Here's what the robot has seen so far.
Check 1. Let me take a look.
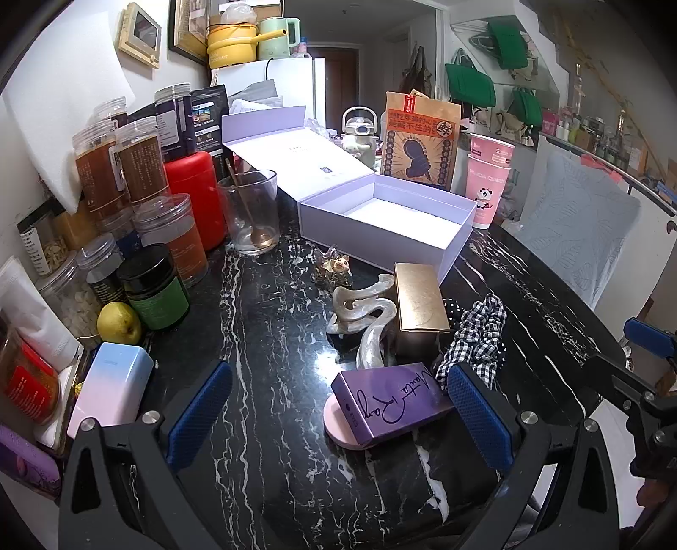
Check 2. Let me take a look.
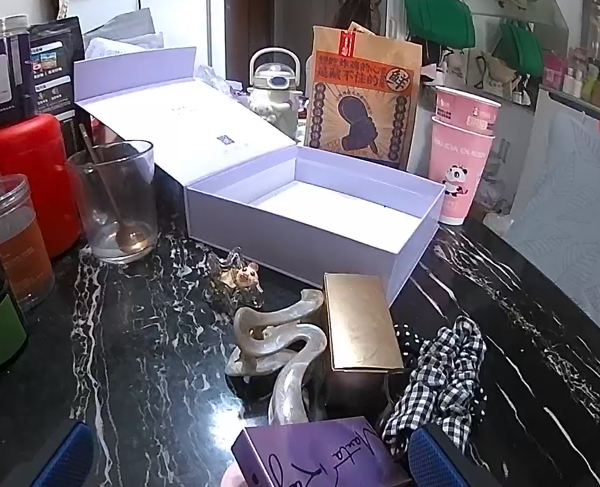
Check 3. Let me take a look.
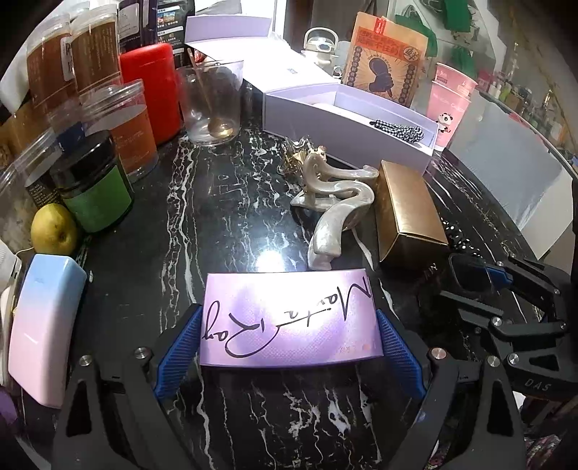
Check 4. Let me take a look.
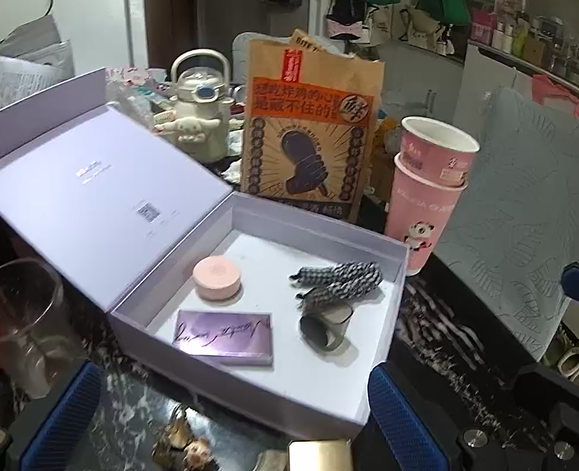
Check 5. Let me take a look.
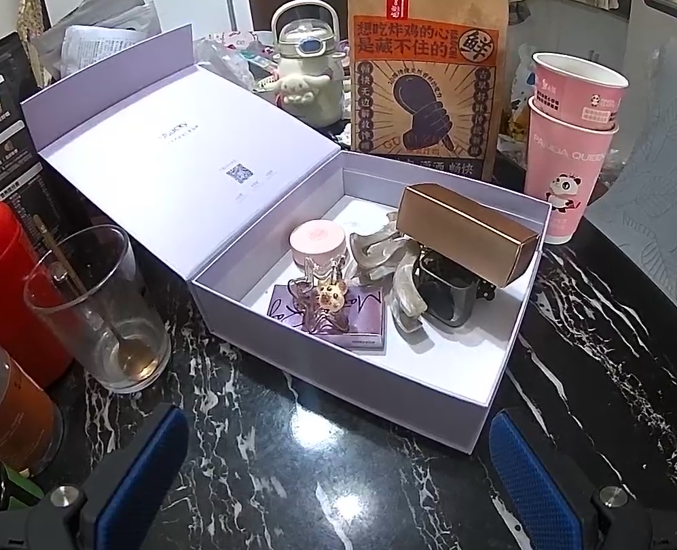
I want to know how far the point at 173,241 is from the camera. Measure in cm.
Around 30.7 cm.

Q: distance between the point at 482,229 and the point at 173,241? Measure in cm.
That's roughly 23.0 cm.

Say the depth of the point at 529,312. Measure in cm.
I'd say 32.3 cm.

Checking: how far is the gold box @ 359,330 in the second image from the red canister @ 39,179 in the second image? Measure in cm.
Roughly 32.5 cm.

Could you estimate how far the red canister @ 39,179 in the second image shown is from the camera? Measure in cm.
Its depth is about 30.9 cm.

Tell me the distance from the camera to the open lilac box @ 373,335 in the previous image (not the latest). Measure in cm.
It's 35.0 cm away.

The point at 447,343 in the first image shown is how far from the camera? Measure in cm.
About 19.3 cm from the camera.

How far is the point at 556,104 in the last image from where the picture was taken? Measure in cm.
That's 29.1 cm.

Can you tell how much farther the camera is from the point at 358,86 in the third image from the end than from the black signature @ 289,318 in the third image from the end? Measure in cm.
The point at 358,86 in the third image from the end is 25.4 cm farther back.

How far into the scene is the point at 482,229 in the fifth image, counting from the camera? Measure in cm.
The camera is 27.2 cm from the point at 482,229 in the fifth image.

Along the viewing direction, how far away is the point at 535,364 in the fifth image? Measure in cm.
Around 28.6 cm.

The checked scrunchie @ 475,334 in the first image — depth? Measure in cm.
Roughly 17.1 cm.

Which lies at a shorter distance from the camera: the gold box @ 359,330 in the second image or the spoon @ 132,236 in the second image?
That would be the gold box.

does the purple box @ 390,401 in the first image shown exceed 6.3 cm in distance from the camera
Yep.

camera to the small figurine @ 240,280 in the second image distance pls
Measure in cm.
About 29.4 cm from the camera.

